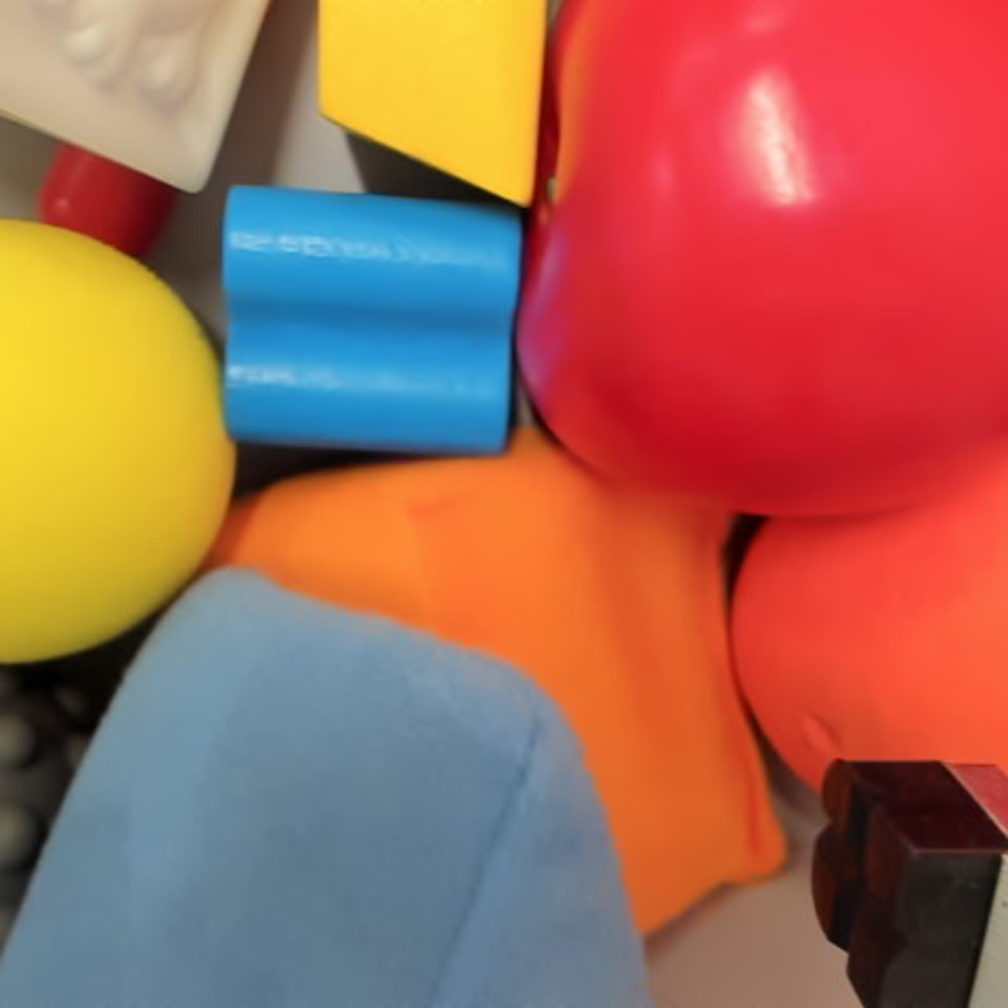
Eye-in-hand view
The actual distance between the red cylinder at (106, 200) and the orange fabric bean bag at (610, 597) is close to four inches.
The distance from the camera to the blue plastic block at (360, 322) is six inches.
